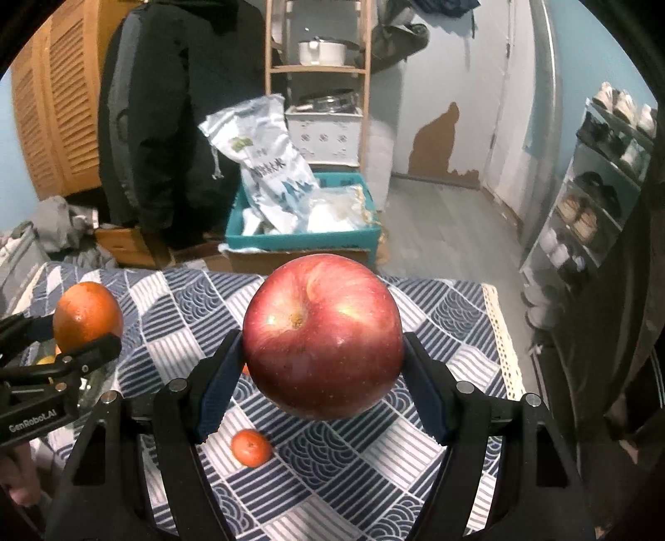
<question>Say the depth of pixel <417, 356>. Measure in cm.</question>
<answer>9.2</answer>
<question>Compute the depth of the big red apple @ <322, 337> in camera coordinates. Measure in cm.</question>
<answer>8.7</answer>
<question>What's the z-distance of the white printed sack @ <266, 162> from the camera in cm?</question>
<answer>58.5</answer>
